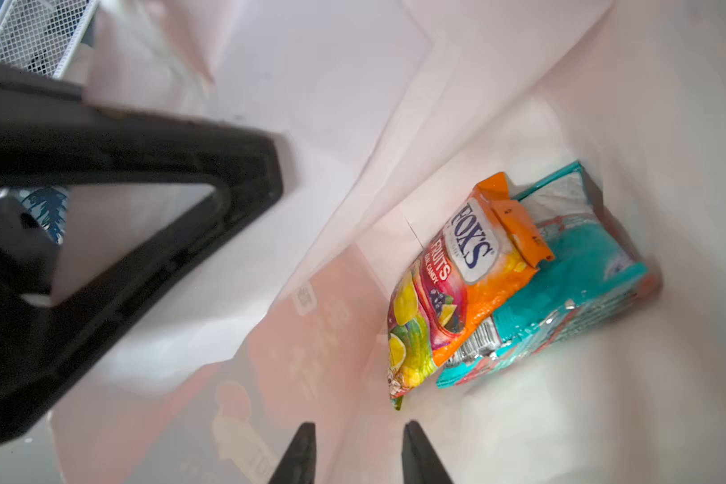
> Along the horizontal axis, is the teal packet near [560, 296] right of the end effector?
Yes
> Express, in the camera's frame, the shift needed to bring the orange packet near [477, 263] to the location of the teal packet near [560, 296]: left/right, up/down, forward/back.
3.0 cm to the right, 1.5 cm down, 2.7 cm back
